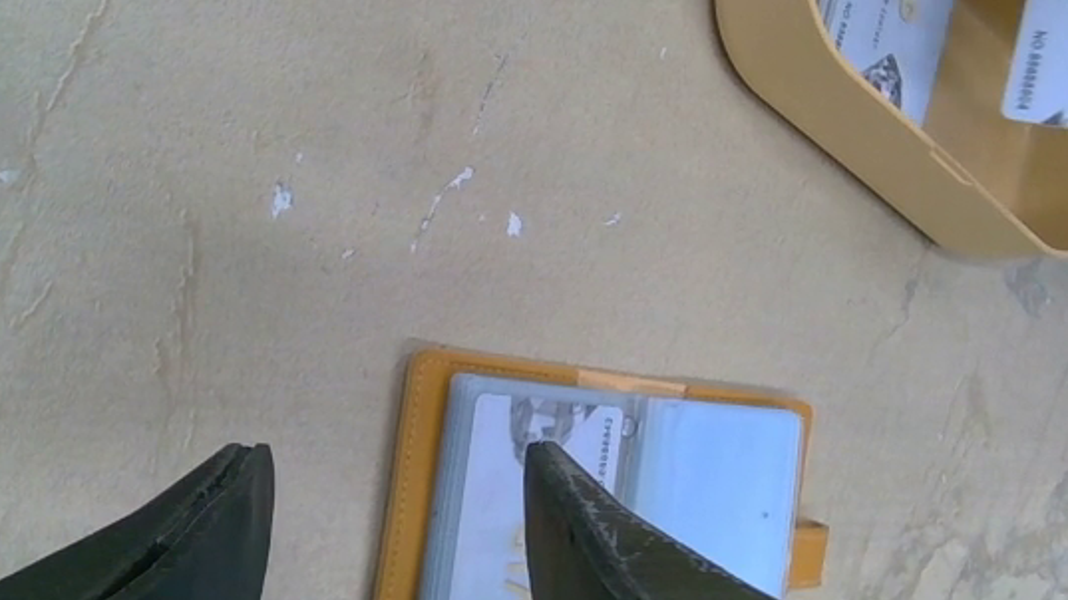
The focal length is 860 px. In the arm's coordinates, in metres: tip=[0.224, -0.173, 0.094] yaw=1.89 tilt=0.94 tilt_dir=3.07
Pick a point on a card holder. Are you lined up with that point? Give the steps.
Card holder: pixel (436, 364)
Going straight down, the gripper lands at: (261, 418)
Gap right in the picture ≈ 0.049 m
Gap up in the picture ≈ 0.013 m
Picture right, in the arm's axes = (cos(yaw), sin(yaw)) = (cos(1.89), sin(1.89)) = (-0.314, 0.949)
Picture up, in the arm's axes = (-sin(yaw), cos(yaw)) = (-0.949, -0.314)
Move = gap right × picture right + gap up × picture up = 0.049 × (-0.314, 0.949) + 0.013 × (-0.949, -0.314) = (-0.028, 0.042) m
New position = tip + move = (0.224, -0.173) + (-0.028, 0.042) = (0.196, -0.131) m
Length of the move = √((-0.028)² + 0.042²) = 0.050 m
Lined up (within 0.02 m)? 0.050 ≥ 0.02, so no
